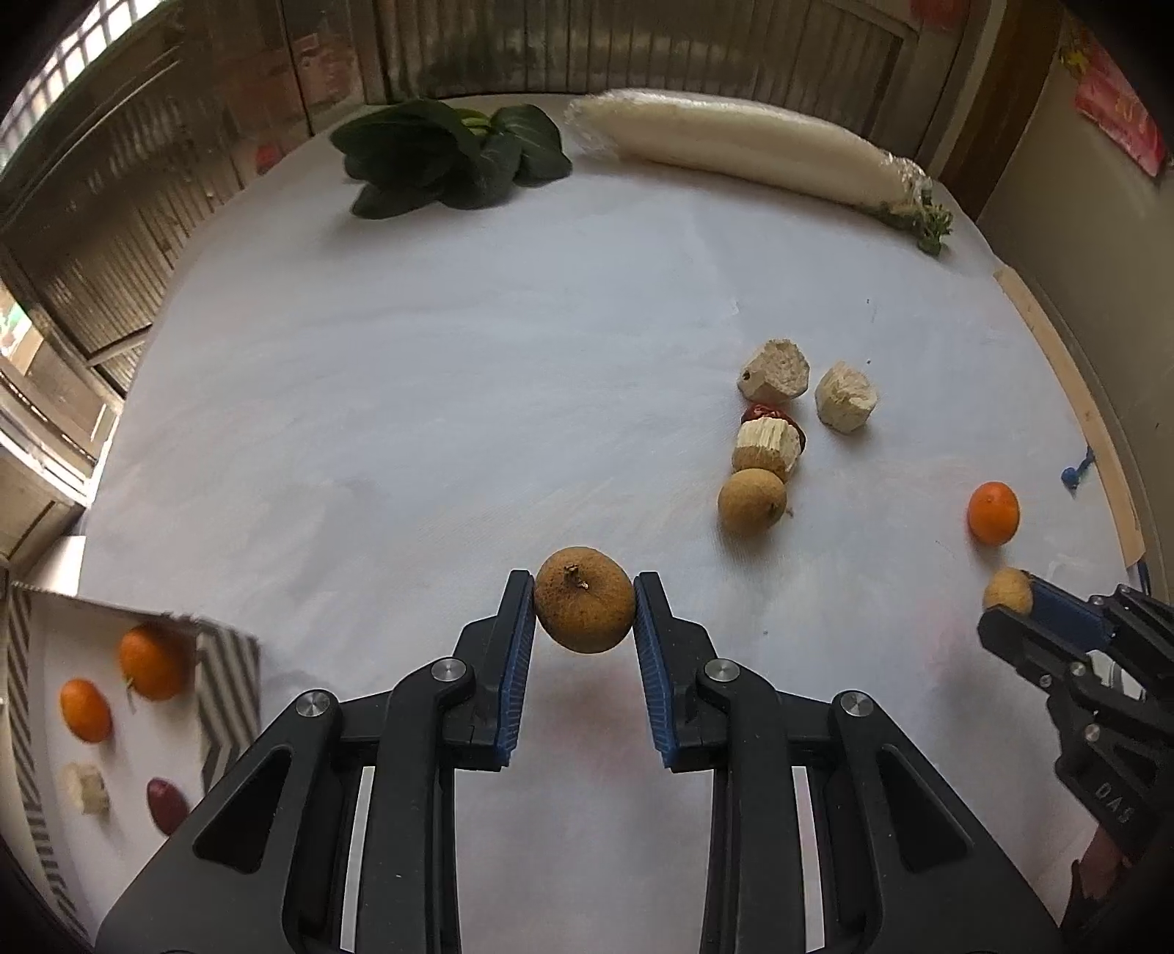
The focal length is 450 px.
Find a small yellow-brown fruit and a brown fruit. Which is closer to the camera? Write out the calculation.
Small yellow-brown fruit: pixel (752, 501), depth ≈ 14.7 cm
Brown fruit: pixel (585, 597), depth ≈ 10.7 cm
Comparison: 10.7 < 14.7
Answer: brown fruit
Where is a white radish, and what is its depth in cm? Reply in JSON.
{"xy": [764, 144], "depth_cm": 24.6}
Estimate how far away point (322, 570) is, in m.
0.152
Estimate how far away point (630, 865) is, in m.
0.110
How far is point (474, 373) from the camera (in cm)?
19.2
